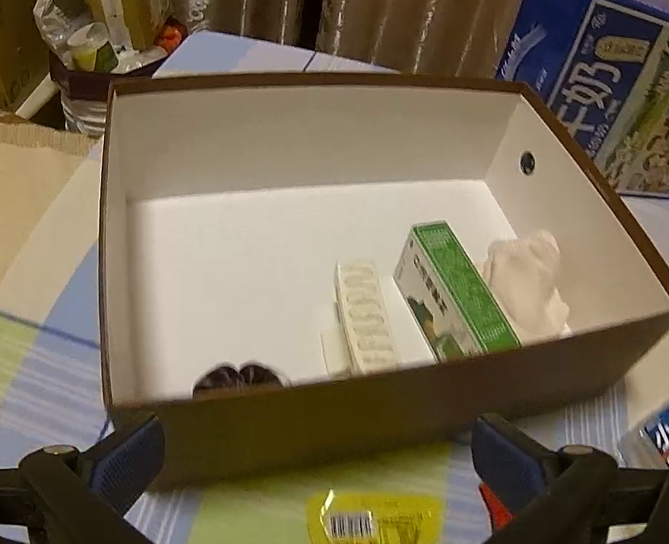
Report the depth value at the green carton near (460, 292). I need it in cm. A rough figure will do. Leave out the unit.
35
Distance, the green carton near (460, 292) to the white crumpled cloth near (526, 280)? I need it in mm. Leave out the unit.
70
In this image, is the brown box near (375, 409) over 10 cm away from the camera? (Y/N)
Y.
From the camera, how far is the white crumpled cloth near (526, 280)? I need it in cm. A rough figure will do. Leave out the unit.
39
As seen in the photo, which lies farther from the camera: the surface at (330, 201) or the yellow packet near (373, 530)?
surface at (330, 201)
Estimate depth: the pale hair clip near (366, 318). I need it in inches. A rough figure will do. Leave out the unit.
14
